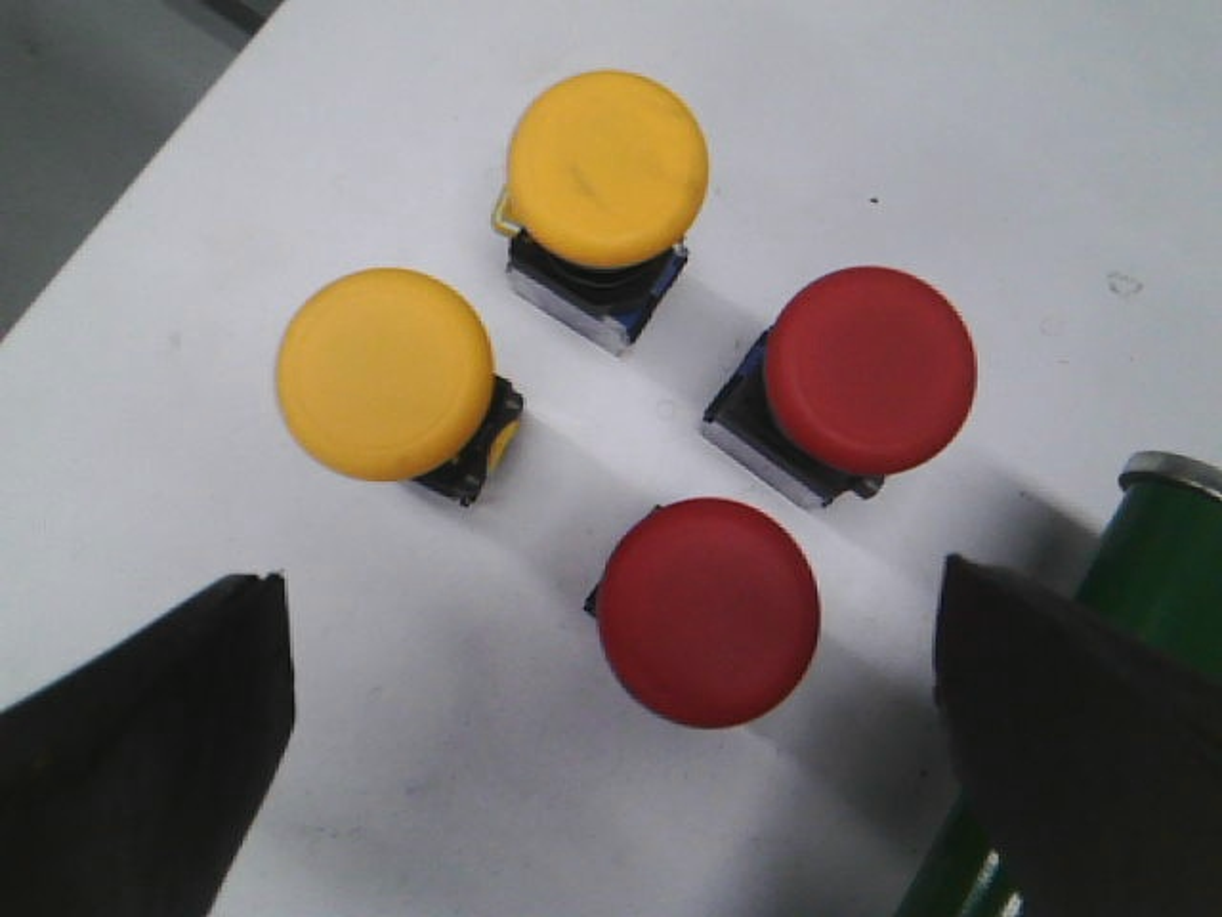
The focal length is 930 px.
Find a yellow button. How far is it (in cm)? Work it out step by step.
Pixel: (384, 373)
Endpoints: (277, 375), (491, 375)
Apparent size = 491 - 277 = 214 px
Real size ≈ 3.7 cm
Distance from the camera = focal length · real size / apparent size = 930 · 3.7 / 214 = 16.1 cm
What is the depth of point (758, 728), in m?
0.228
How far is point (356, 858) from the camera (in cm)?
21.9
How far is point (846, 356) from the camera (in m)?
0.168
